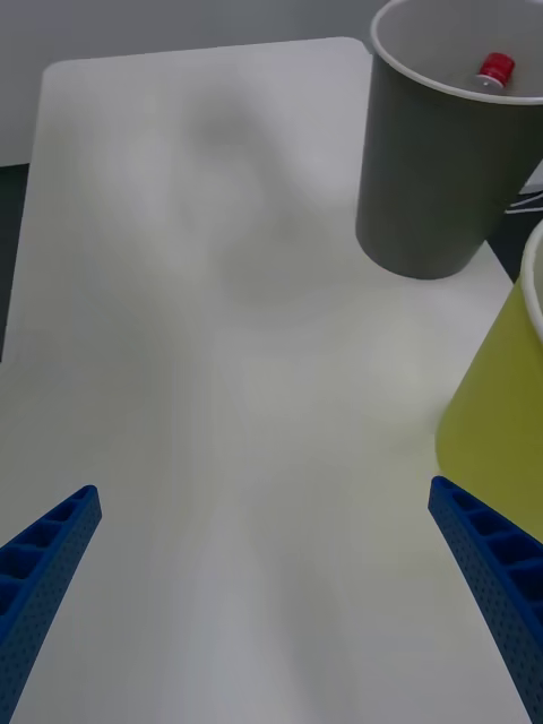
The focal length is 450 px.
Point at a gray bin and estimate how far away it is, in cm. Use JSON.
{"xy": [434, 170], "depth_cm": 40.6}
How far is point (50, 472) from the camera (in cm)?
40.5
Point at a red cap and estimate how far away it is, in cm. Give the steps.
Pixel: (498, 66)
Edges: (484, 61), (511, 73)
Apparent size = sqrt((511 - 484)**2 + (73 - 61)**2) = 30 px
Physical size ~ 3.0 cm
Distance = focal length * physical size / apparent size = 450 * 3.0 / 30 = 45.0 cm
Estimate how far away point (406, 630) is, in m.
0.35
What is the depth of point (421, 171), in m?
0.41
